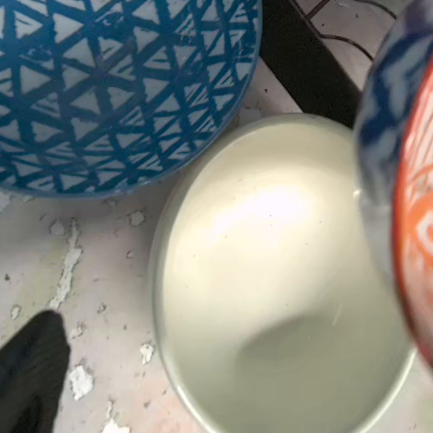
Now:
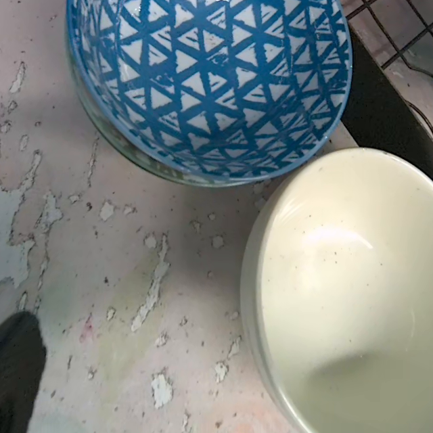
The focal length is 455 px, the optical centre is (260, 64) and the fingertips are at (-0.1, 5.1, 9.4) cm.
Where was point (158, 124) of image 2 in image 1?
[30, 113]
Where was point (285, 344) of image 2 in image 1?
[209, 322]
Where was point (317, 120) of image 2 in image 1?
[219, 97]
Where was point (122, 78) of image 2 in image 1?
out of view
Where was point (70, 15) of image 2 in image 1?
out of view
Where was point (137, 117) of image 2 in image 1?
out of view
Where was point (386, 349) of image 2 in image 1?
[324, 310]
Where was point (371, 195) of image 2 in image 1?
[304, 156]
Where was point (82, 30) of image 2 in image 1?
out of view
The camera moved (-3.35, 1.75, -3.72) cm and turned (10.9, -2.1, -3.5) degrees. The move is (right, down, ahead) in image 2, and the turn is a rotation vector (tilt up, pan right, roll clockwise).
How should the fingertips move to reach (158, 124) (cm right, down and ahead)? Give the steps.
In image 1: (30, 113)
Lens distortion: small
With the camera's turn undone = (30, 113) rotated by (-10.9, 2.1, 3.5) degrees = (37, 188)
Disparity in x = 37 − 158 = -121 px
Pixels from centre = 37 − 260 = -223 px
Depth = (focal length × move right − pixels from centre × move ahead) / disparity = (455 × (-3.35) − (-223) × (-3.72)) / (-121) = (-1524.25 − 829.56) / (-121) = -2353.81 / (-121) = 19.5 cm
Right of the camera ≈ -4.3 cm
Down from the camera ≈ 2.3 cm
From the fingertips = (right, down, depth) − fingertips = (-4.3, 2.3, 19.5) − (-0.1, 5.1, 9.4) = (-4.2, -2.8, 10.1) cm
Between the fingers? no
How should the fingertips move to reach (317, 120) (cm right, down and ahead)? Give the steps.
In image 1: (219, 97)
Lens distortion: small
With the camera's turn undone = (219, 97) rotated by (-10.9, 2.1, 3.5) degrees = (230, 184)
Disparity in x = 230 − 317 = -87 px
Pixels from centre = 230 − 260 = -30 px
Depth = (focal length × move right − pixels from centre × move ahead) / disparity = (455 × (-3.35) − (-30) × (-3.72)) / (-87) = (-1524.25 − 111.6) / (-87) = -1635.85 / (-87) = 18.8 cm
Right of the camera ≈ 2.4 cm
Down from the camera ≈ 2.1 cm
From the fingertips = (right, down, depth) − fingertips = (2.4, 2.1, 18.8) − (-0.1, 5.1, 9.4) = (2.5, -3.0, 9.4) cm
Between the fingers? no
